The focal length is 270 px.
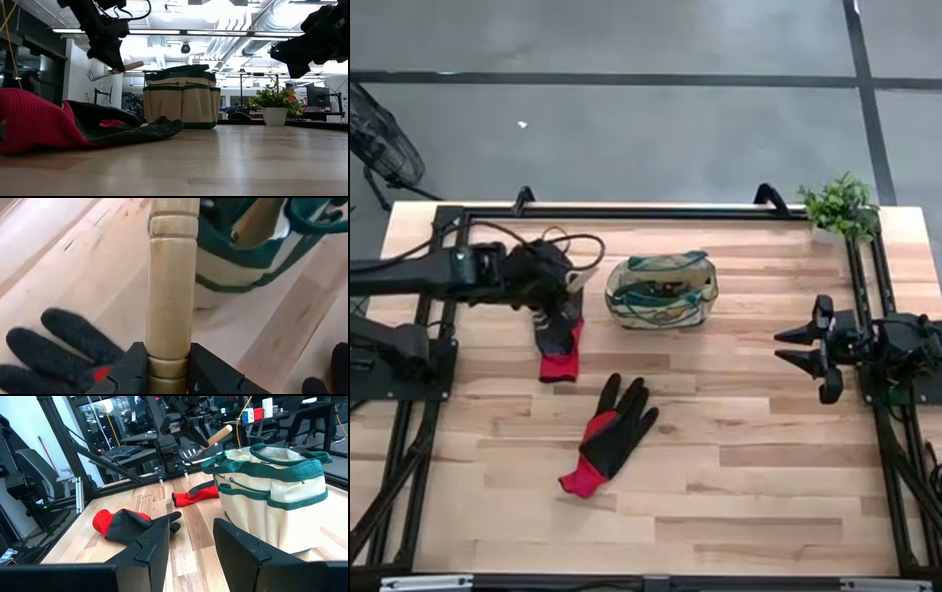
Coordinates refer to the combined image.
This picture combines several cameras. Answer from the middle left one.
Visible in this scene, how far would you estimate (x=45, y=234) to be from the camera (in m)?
0.28

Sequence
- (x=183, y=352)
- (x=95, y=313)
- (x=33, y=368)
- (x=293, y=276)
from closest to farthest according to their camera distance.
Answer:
1. (x=183, y=352)
2. (x=33, y=368)
3. (x=95, y=313)
4. (x=293, y=276)

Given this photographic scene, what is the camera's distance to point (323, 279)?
0.31m

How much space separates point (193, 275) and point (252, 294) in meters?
0.21

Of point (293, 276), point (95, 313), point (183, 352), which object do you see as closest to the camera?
point (183, 352)

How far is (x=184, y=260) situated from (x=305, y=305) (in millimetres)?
248

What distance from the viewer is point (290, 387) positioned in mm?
268

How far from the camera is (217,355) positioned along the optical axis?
0.876 feet

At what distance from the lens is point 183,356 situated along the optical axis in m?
0.10

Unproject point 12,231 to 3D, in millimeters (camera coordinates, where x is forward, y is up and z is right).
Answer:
(275, 72, -177)

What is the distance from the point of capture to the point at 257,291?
11.69 inches

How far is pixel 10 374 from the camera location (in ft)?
0.70

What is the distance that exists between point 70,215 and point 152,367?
0.25 m

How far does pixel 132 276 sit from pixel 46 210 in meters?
0.13

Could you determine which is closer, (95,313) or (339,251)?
(95,313)

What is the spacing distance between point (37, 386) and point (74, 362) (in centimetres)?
3.7

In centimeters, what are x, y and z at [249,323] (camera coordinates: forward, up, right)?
(28.4, -2.9, 7.7)

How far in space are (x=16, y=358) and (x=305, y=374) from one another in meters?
0.28

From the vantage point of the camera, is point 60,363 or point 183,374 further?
point 60,363

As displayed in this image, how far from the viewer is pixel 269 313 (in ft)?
0.95

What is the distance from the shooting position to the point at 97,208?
300 mm

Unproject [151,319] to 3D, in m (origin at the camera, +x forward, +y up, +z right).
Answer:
(0.097, -0.009, -0.008)

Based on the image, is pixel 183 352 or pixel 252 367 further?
pixel 252 367
